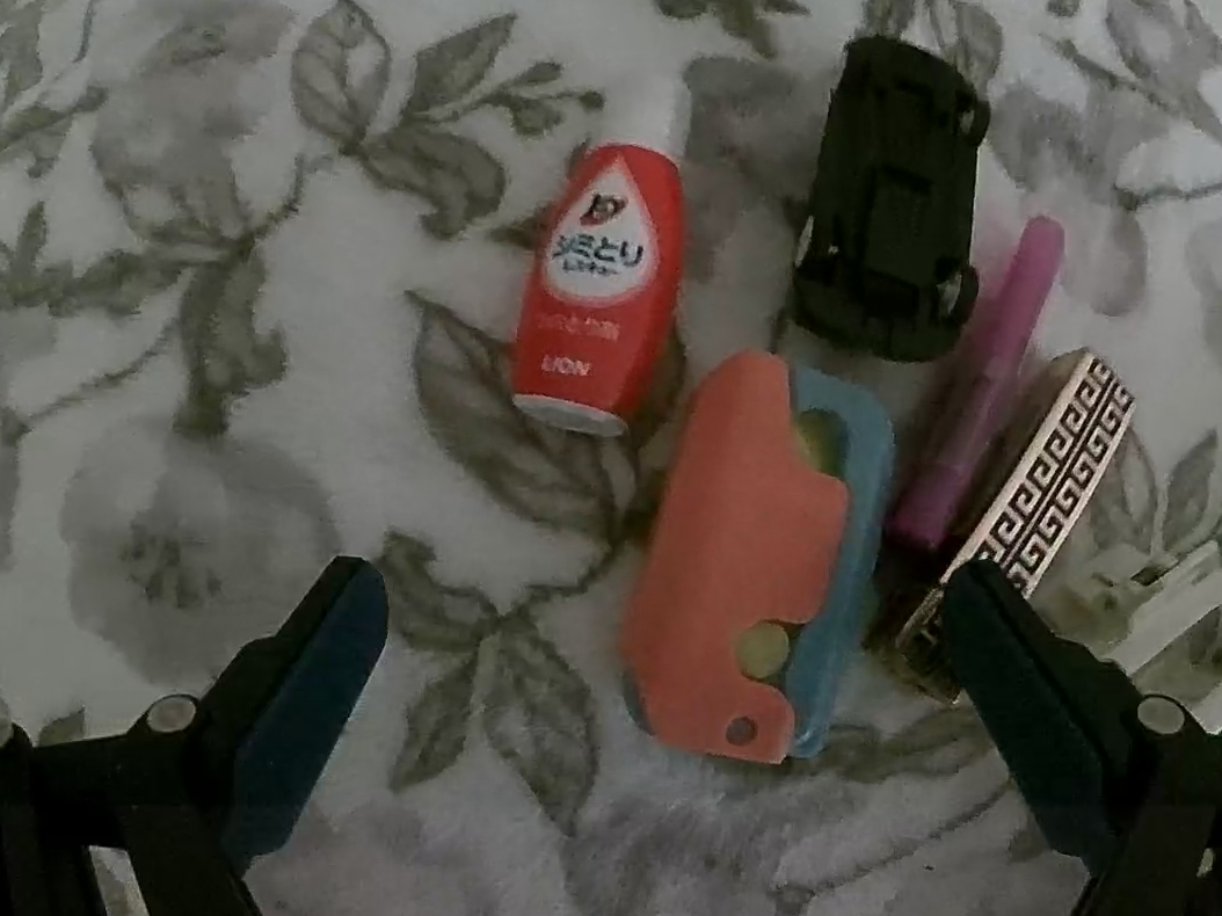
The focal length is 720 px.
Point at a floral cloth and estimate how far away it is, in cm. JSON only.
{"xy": [157, 145], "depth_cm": 13.8}
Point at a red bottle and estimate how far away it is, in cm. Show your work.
Location: (608, 266)
Edges: (545, 236), (679, 269)
Apparent size = √((679 - 545)² + (269 - 236)²) = 138 px
Real size ≈ 2.6 cm
Depth = focal length · real size / apparent size = 720 · 2.6 / 138 = 13.6 cm
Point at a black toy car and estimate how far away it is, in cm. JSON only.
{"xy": [885, 281], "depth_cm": 12.4}
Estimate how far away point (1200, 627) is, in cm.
14.1
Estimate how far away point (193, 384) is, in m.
0.128
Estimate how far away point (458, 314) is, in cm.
13.9
